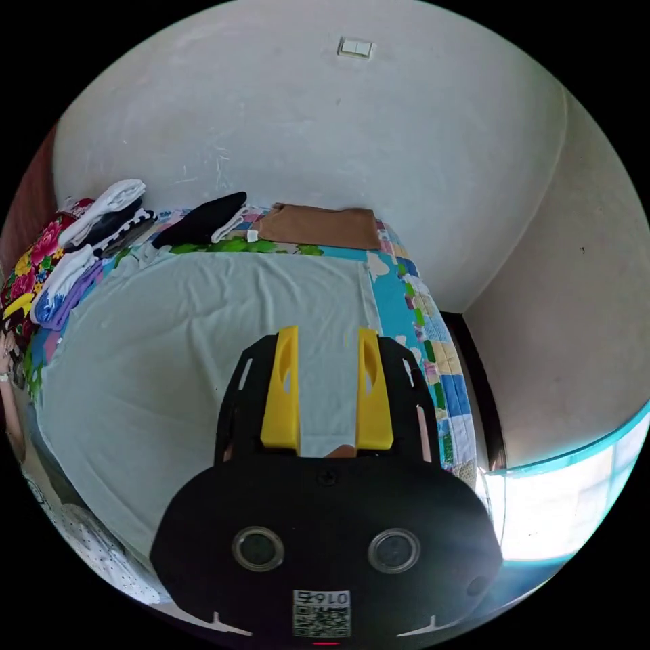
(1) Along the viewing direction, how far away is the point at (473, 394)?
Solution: 129.2 cm
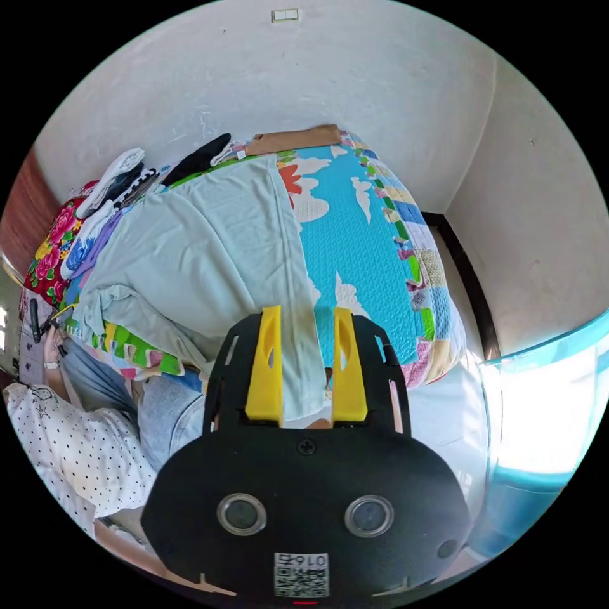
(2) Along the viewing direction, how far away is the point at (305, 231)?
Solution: 37.6 cm
